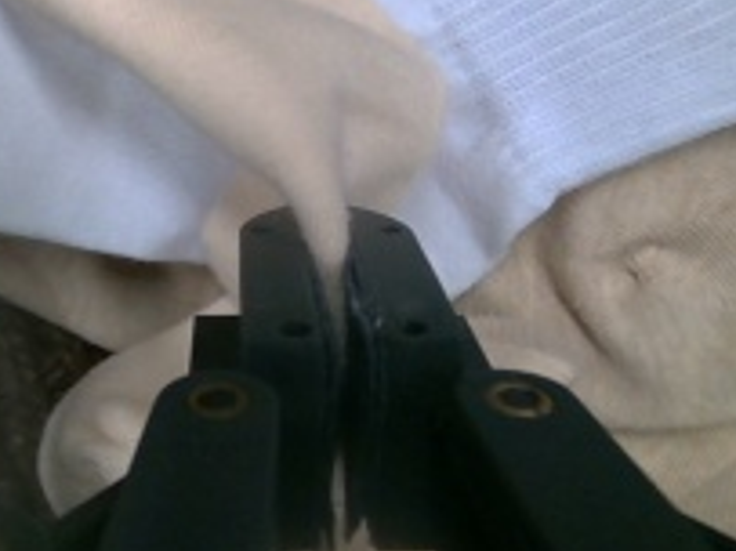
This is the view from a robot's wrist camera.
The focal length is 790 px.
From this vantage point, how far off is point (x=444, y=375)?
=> 81 mm
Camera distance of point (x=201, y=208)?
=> 123 mm
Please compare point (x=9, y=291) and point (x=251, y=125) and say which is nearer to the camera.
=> point (x=251, y=125)
